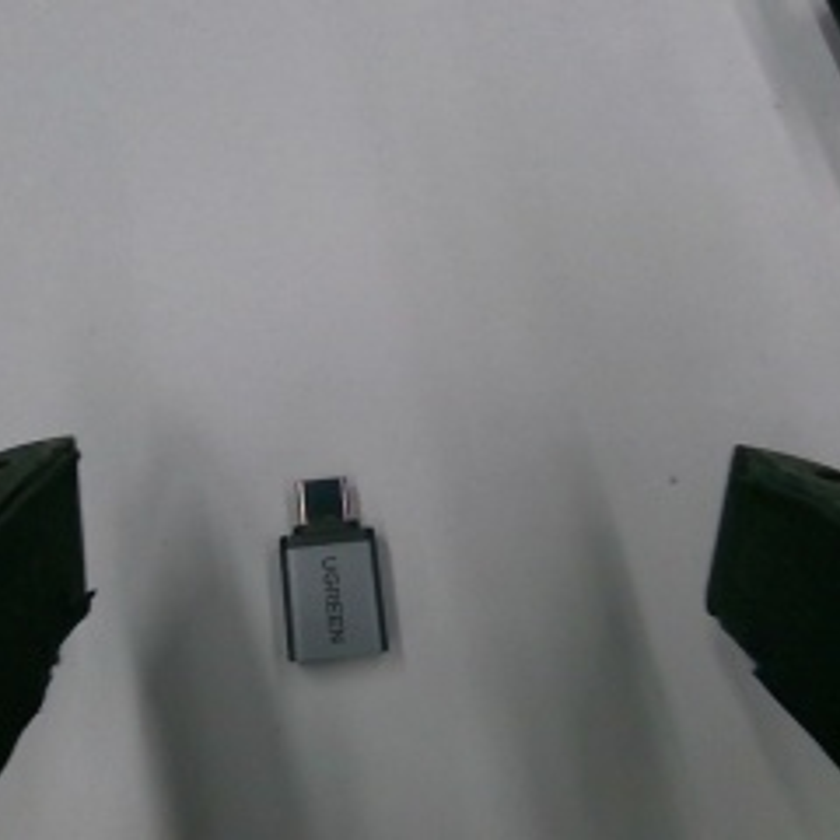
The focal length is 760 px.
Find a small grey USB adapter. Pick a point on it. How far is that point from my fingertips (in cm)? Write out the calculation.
Where the fingertips would meet: at (381, 464), depth ≈ 11.2 cm
Small grey USB adapter: at (330, 551), depth ≈ 11.0 cm
Forward = object depth − fingertip depth = 11.0 − 11.2 = -0.2 cm
Right of the fingertips ≈ -0.7 cm
Down from the fingertips ≈ 1.3 cm
Straight-line distance = √(forward² + right² + down²) = √((-0.2)² + (-0.7)² + 1.3²) = 1.5 cm
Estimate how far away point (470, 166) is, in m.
0.135
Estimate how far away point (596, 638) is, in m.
0.114
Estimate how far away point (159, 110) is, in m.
0.140
